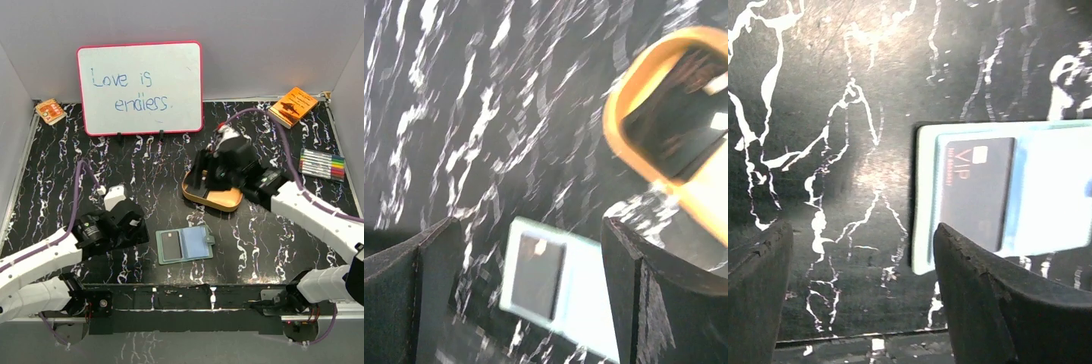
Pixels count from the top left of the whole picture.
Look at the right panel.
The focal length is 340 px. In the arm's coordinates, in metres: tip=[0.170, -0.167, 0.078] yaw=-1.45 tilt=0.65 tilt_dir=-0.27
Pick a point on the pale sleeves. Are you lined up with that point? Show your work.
Pale sleeves: at (1056, 190)
Going straight down, the gripper lands at: (834, 189)
Offset right in the picture ≈ 0.165 m
Offset up in the picture ≈ -0.011 m
Picture right, in the arm's axes = (cos(yaw), sin(yaw)) = (cos(-1.45), sin(-1.45)) = (0.121, -0.993)
Picture up, in the arm's axes = (-sin(yaw), cos(yaw)) = (0.993, 0.121)
Move = offset right × picture right + offset up × picture up = 0.165 × (0.121, -0.993) + (-0.011) × (0.993, 0.121) = (0.009, -0.165) m
Goal = tip + move = (0.170, -0.167) + (0.009, -0.165) = (0.179, -0.332) m
Length of the move = √(0.009² + (-0.165)²) = 0.165 m
Lined up (within 0.02 m)? 0.165 ≥ 0.02, so no
